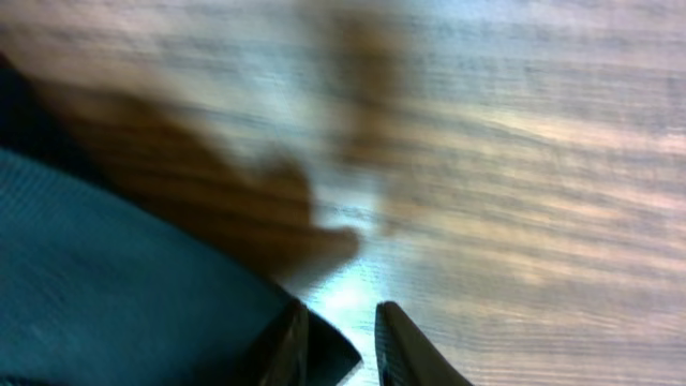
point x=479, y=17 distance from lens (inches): 3.5
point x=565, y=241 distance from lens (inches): 4.4
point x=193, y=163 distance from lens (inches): 4.2
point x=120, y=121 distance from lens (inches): 4.0
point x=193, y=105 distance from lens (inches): 3.9
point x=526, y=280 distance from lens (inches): 4.7
